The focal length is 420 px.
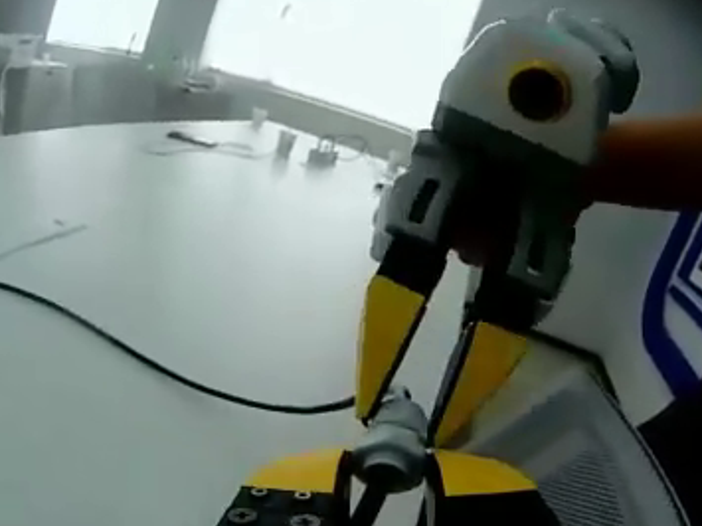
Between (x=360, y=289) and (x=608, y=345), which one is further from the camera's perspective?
(x=608, y=345)

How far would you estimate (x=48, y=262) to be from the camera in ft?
1.464

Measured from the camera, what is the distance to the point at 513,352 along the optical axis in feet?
0.457

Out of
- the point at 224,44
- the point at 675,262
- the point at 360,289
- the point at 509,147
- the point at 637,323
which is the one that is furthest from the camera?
the point at 224,44

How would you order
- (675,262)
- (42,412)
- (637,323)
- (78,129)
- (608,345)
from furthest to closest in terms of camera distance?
1. (608,345)
2. (637,323)
3. (675,262)
4. (78,129)
5. (42,412)

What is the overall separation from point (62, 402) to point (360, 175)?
1360 mm

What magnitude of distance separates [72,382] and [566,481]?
41.5cm

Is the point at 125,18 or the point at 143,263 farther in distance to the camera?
the point at 125,18

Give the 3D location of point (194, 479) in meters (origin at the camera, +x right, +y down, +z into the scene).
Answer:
(-0.123, 0.164, 0.274)

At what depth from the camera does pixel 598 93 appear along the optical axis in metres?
0.139

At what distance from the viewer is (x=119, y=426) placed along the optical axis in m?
0.291

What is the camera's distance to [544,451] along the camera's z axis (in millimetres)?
277

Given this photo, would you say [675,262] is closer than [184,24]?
Yes

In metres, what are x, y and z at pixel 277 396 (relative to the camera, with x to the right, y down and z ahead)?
(-0.073, 0.130, 0.392)

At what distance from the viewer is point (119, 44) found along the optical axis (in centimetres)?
301.3

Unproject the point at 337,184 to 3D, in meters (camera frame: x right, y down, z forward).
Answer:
(-0.044, -0.238, 1.263)

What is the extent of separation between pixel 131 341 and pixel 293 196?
682mm

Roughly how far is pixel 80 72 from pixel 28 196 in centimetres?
145.0

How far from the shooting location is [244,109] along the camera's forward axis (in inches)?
108.57

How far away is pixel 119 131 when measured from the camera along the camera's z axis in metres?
1.132

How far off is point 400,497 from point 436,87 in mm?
2391

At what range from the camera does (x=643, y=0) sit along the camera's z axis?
5.348 ft

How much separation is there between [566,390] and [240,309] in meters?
0.383
